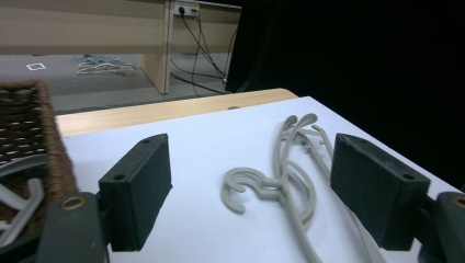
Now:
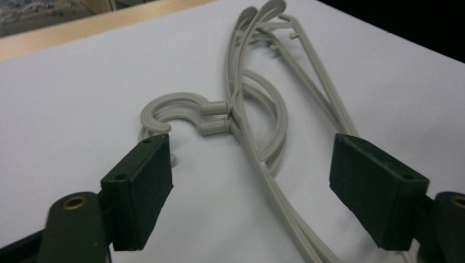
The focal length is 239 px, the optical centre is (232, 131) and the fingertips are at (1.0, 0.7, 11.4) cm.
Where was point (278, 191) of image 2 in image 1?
[308, 242]
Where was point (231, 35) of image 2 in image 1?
[279, 132]
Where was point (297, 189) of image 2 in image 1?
[320, 245]
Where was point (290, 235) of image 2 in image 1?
out of view
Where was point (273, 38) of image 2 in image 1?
[307, 140]
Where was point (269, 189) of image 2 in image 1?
[303, 239]
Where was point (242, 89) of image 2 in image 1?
[287, 172]
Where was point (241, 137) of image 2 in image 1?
[285, 204]
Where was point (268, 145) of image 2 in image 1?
[302, 212]
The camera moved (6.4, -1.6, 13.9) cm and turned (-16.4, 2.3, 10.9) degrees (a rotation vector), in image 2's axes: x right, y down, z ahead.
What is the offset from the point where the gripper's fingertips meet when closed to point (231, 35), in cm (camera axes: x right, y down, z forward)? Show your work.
Same point in image 1: (279, 132)
Lens distortion: small
Without the rotation = (279, 132) rotated by (16.4, -2.3, -10.9) degrees = (264, 54)
Parallax in x = 264 − 231 = 33 px
Pixels from centre = 264 − 232 = 32 px
Depth = (focal length × move right − pixels from centre × move ahead) ÷ parallax = (239 × 6.4 − 32 × 13.9) ÷ 33 = (1529.6 − 444.8) ÷ 33 = 1084.8 ÷ 33 = 32.9 cm
Right of the camera = (x − centre x) × depth ÷ focal length = (231 − 232) × 32.9 ÷ 239 = -0.1 cm
Down from the camera = (y − centre y) × depth ÷ focal length = (35 − 131) × 32.9 ÷ 239 = -13.2 cm
From the fingertips = (right, down, depth) − fingertips = (-0.1, -13.2, 32.9) − (1.0, 0.7, 11.4) = (-1.1, -13.9, 21.5) cm
Between the fingers? no
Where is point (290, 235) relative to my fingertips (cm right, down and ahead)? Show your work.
Same point in image 1: out of view, so can't triangulate
Depth ≈ 17.6 cm
Right of the camera = (x − centre x) × depth ÷ focal length = (290 − 232) × 17.6 ÷ 239 = 4.3 cm
Down from the camera = (y − centre y) × depth ÷ focal length = (235 − 131) × 17.6 ÷ 239 = 7.7 cm
From the fingertips = (right, down, depth) − fingertips = (4.3, 7.7, 17.6) − (1.0, 0.7, 11.4) = (3.3, 7.0, 6.2) cm
Between the fingers? no
